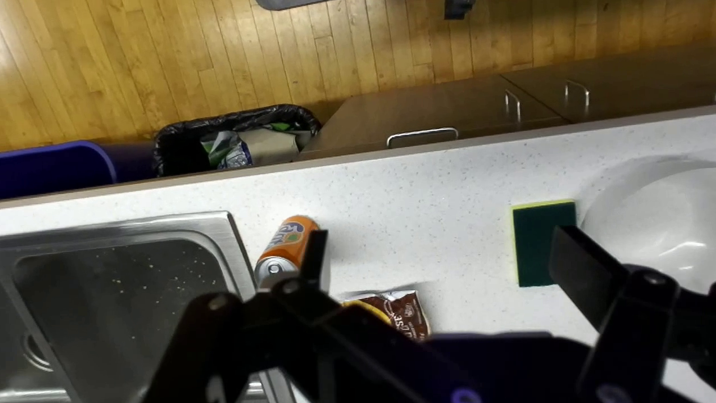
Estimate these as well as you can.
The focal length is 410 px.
As the crow flies, the spot at (x=200, y=133) to the snack pack near (x=407, y=311) is six hundred sixty-four millimetres.
The snack pack near (x=407, y=311) appears at a camera distance of five hundred forty-seven millimetres.
The spot at (x=54, y=232) lies at roughly six hundred fourteen millimetres from the camera.
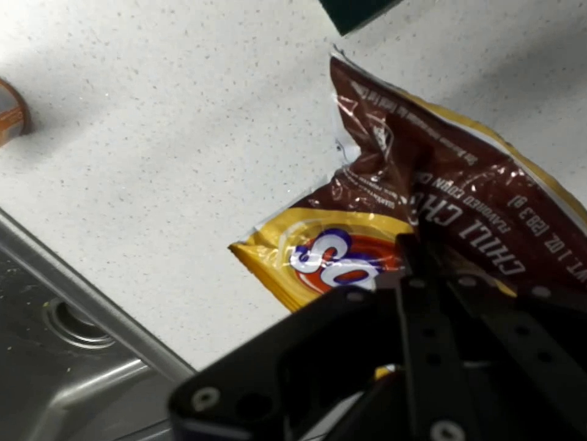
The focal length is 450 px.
As the crow flies, the packet near (x=466, y=184) to the spot at (x=469, y=285) is forty millimetres.
The packet near (x=466, y=184) appears at a camera distance of one hundred forty-four millimetres.
The spot at (x=371, y=50) lies at roughly three hundred thirty-two millimetres from the camera.
